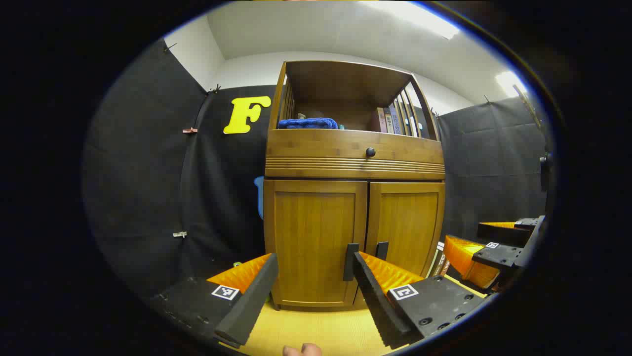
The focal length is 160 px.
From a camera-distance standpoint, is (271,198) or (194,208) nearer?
(271,198)

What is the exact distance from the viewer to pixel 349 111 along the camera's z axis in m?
0.83

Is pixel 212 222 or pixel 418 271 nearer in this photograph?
pixel 418 271

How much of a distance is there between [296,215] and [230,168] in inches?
24.95

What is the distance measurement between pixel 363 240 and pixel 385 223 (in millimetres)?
83

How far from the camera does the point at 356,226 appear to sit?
0.40 meters

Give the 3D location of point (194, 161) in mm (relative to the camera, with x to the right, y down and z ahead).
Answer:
(-746, -135, 760)

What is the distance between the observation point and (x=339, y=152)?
418 millimetres

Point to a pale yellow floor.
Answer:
(316, 331)

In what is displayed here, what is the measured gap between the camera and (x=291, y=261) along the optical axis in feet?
1.31

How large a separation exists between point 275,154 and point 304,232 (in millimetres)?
253

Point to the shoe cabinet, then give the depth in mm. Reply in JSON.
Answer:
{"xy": [353, 168], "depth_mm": 412}

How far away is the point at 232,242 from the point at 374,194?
868 mm

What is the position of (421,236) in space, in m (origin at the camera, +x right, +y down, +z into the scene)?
(0.340, 0.203, 0.393)

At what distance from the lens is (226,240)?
79.8 centimetres

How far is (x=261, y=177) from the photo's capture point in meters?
0.83

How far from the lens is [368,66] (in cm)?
47.9

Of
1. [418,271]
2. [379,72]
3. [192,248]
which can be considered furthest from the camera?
[192,248]

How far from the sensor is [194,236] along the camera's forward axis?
71.6 cm
